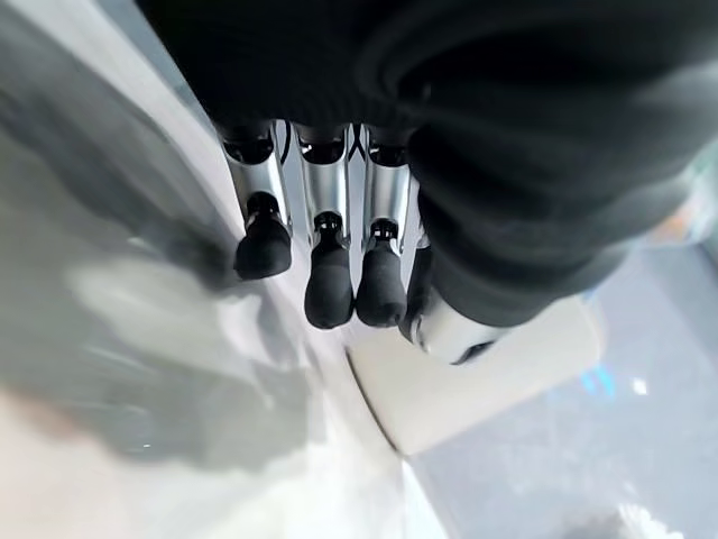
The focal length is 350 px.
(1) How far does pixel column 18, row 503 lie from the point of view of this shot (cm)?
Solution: Depth: 3.8cm.
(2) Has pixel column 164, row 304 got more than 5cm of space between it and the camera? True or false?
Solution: True.
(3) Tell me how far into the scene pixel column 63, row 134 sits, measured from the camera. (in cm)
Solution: Pixel column 63, row 134 sits about 7.5cm away.
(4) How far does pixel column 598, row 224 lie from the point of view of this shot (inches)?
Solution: Close to 2.3in.
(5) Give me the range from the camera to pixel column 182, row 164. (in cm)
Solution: Estimated at 13.2cm.
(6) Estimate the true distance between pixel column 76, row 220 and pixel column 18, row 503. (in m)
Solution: Just about 0.052m.
